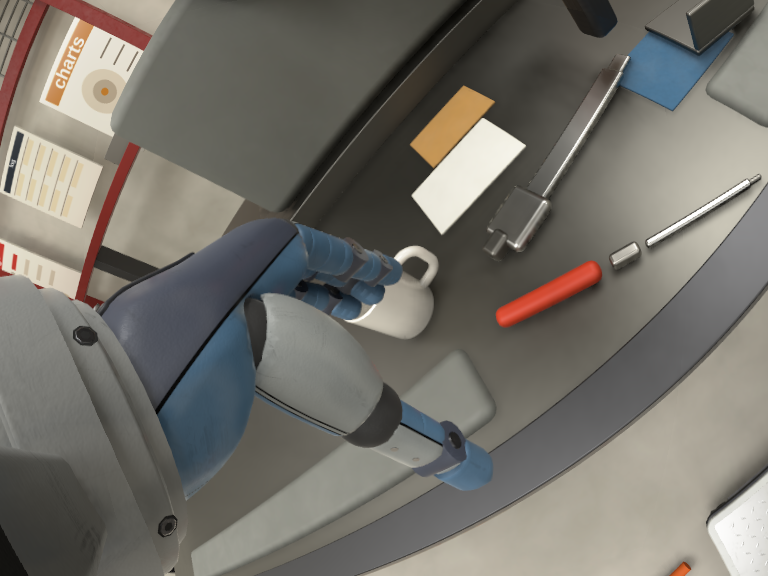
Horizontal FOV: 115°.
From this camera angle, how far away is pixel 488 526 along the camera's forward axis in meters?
1.06

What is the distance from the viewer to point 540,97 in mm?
413

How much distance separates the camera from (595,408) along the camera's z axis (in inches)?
9.66

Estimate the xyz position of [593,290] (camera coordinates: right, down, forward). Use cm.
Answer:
(18.4, 0.2, 30.1)

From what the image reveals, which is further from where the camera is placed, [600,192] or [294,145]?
[294,145]

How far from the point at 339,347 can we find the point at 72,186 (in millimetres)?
3228

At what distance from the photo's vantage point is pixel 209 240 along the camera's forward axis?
3204 millimetres

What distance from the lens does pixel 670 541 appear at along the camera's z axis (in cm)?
65.4

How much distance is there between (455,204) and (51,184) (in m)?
3.15

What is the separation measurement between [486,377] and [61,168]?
3155 millimetres

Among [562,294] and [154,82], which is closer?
[562,294]

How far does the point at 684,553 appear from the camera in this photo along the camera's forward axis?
0.61 meters

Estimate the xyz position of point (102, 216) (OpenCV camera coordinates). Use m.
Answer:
(-1.923, -0.488, 2.093)

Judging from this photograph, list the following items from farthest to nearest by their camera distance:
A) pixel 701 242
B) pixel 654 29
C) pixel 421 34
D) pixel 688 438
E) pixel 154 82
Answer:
pixel 688 438 → pixel 421 34 → pixel 154 82 → pixel 654 29 → pixel 701 242

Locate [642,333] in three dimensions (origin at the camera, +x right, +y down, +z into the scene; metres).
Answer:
(0.191, 0.034, 0.237)

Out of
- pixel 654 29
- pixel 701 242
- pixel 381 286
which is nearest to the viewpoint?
pixel 381 286

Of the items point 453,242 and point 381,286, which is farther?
point 453,242

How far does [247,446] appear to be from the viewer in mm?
631

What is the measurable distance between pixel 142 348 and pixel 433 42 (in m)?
0.67

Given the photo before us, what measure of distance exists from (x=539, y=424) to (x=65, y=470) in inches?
12.03

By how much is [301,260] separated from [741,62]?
1.479ft

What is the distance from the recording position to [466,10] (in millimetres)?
518

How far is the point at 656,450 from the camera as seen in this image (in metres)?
0.79
